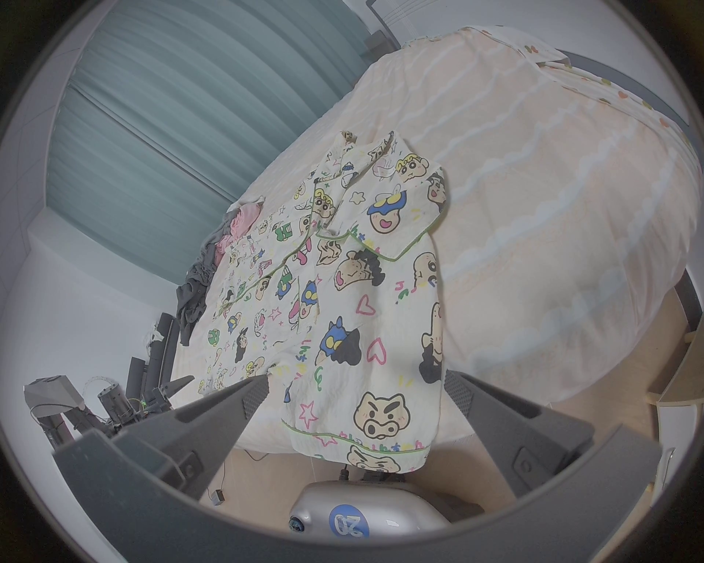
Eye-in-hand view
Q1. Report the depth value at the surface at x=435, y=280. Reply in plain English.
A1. Roughly 14.7 centimeters from the viewpoint.

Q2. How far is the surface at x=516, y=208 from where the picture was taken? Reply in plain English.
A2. Around 12.5 centimeters.

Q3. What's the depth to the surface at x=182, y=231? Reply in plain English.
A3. The surface at x=182, y=231 sits about 149.9 centimeters away.

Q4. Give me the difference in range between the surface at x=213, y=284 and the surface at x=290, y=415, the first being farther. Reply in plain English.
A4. Estimated 48.8 centimeters.

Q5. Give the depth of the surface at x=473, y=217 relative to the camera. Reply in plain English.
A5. Close to 15.1 centimeters.

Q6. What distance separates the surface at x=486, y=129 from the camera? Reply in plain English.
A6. Approximately 16.9 centimeters.

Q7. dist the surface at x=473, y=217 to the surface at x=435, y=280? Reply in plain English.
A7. They're about 7.3 centimeters apart.

